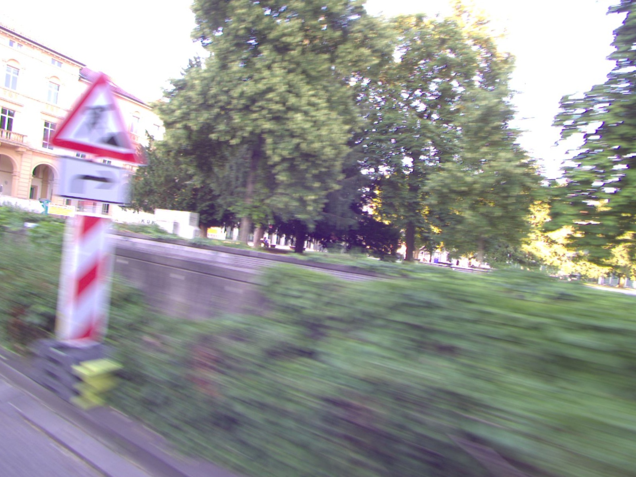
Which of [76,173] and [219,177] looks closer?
[76,173]

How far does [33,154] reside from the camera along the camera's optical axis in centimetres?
4014

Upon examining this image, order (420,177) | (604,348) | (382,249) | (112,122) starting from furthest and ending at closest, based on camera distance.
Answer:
(382,249) → (420,177) → (112,122) → (604,348)

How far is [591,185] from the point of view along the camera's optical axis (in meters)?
12.9

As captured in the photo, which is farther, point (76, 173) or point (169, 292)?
point (169, 292)

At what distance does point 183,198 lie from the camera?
82.3 feet

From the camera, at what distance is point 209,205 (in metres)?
25.6

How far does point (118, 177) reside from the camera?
333 centimetres

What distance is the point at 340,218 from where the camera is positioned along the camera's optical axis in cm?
2444

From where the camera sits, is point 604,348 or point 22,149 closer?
point 604,348

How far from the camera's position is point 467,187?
50.0 ft

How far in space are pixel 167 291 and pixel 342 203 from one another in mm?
17155

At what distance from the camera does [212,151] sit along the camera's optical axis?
16.6 metres

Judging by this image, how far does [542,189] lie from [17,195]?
1815 inches

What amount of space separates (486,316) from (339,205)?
18.5 metres

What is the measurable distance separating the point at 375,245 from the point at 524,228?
717 inches

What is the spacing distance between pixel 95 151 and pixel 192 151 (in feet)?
42.2

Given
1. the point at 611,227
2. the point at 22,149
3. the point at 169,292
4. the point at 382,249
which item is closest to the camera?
the point at 169,292

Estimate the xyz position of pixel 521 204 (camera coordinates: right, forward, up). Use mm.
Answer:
(7709, 15252, 1241)

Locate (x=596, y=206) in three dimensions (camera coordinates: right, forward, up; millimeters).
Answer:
(9843, 14293, 1081)

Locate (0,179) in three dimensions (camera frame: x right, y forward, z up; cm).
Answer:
(-3393, 4084, 603)

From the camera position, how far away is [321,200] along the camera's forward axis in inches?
597

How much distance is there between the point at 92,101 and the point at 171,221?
13454 mm
